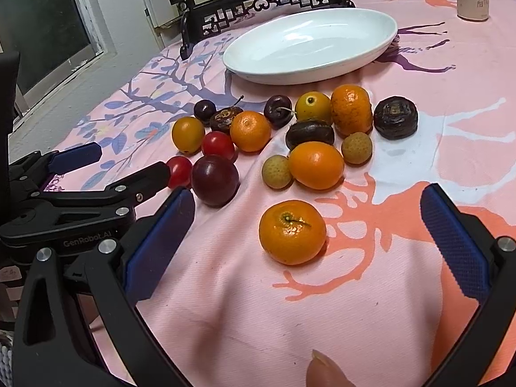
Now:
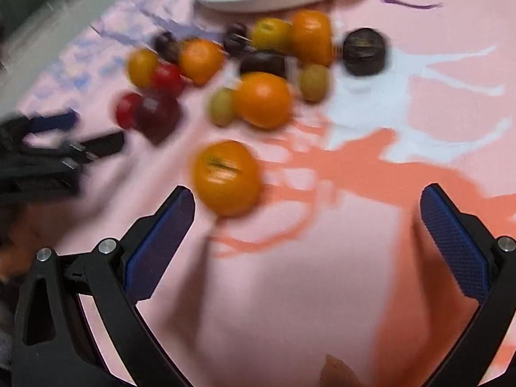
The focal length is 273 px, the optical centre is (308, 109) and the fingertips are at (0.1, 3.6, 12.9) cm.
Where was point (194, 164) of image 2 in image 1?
[260, 222]
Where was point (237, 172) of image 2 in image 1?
[307, 226]
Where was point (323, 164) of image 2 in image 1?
[372, 216]
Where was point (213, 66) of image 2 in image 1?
[263, 136]
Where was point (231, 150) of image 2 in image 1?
[299, 207]
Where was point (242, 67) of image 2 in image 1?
[288, 135]
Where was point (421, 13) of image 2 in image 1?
[438, 77]
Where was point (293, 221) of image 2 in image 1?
[351, 265]
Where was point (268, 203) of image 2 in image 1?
[328, 252]
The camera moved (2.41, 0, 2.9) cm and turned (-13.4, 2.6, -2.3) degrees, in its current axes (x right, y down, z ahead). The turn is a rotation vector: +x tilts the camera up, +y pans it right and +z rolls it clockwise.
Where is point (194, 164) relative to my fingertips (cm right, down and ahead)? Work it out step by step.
Match in image 1: (260, 222)
Lens distortion: too large to triangulate
Estimated depth: about 12.7 cm
Right of the camera: about -5.8 cm
Down from the camera: about 2.8 cm
From the fingertips = (right, down, depth) - fingertips = (-5.8, 2.8, 12.7) - (0.1, 3.6, 12.9) = (-5.9, -0.8, -0.2) cm
Would the fingertips close on that exact spot? no
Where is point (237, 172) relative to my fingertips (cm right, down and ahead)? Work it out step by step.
Match in image 1: (307, 226)
Lens distortion: small
With the camera's turn undone = (307, 226) rotated by (13.4, -2.6, 2.3) degrees = (292, 156)
Disparity in x = 292 - 237 = 55 px
Pixels from centre = 292 - 308 = -16 px
Depth = (focal length * move right - pixels from centre * move ahead) / disparity = (273 * 2.41 - (-16) * 2.9) / 55 = (657.93 - (-46.4)) / 55 = 704.33 / 55 = 12.8 cm
Right of the camera: about -3.5 cm
Down from the camera: about 3.1 cm
From the fingertips = (right, down, depth) - fingertips = (-3.5, 3.1, 12.8) - (0.1, 3.6, 12.9) = (-3.6, -0.5, -0.1) cm
Would the fingertips close on that exact spot? maybe
